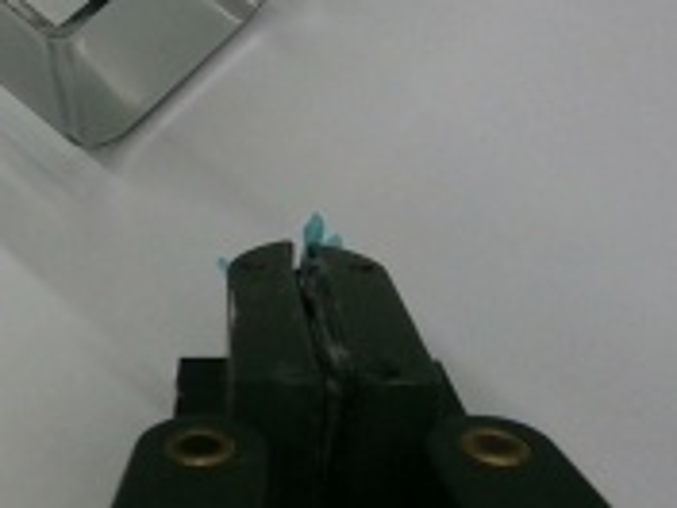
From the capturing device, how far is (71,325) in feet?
0.471

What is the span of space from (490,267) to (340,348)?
0.086 m

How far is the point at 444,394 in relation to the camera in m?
0.081

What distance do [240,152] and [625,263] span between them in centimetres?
7.8

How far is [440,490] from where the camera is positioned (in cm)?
7.0

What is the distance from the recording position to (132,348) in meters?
0.144

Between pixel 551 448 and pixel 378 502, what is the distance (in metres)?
0.017

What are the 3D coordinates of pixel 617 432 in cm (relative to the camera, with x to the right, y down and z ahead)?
(4.9, 3.2, 15.7)

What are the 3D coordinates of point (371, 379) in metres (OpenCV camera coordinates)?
(0.003, 0.011, 0.077)

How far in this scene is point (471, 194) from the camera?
0.170 metres

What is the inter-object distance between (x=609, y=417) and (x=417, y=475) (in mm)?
92

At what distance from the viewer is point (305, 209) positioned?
16.2 centimetres

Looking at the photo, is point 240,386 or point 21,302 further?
point 21,302

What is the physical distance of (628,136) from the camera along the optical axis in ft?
0.601

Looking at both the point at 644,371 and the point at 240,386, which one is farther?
the point at 644,371

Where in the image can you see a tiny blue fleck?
[309, 225]

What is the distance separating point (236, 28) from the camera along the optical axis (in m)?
0.170

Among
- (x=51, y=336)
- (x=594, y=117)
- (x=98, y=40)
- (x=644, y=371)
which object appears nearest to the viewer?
(x=98, y=40)
